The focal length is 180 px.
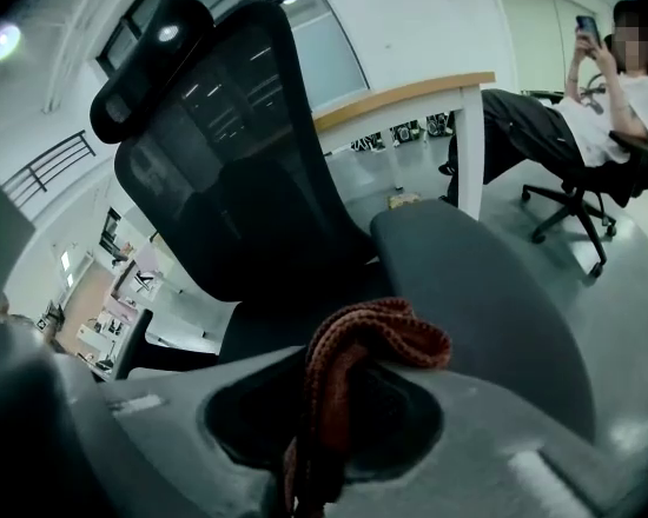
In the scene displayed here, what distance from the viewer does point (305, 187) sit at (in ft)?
0.953

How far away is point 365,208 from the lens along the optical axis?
1.329 metres

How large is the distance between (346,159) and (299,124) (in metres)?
2.277

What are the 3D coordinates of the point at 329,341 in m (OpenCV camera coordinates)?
(0.002, 0.039, 0.079)

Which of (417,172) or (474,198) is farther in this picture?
(417,172)

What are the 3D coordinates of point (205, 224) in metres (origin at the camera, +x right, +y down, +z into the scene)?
(-0.253, -0.075, 0.341)

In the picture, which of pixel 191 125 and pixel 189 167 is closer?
pixel 191 125

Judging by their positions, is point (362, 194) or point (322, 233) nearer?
point (322, 233)

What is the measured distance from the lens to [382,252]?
0.137 m

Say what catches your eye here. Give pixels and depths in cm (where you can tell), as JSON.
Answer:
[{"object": "cloth", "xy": [363, 326], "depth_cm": 7.9}, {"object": "desk", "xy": [422, 95]}, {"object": "person", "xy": [587, 111]}]

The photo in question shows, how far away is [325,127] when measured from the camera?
277 mm

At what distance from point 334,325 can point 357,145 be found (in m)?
2.638

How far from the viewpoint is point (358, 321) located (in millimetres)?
79

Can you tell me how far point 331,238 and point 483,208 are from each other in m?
1.087

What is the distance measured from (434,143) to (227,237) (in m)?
2.228

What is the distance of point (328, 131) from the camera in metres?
0.283

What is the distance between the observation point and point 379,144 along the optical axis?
1.961 metres

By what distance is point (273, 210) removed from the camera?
317mm
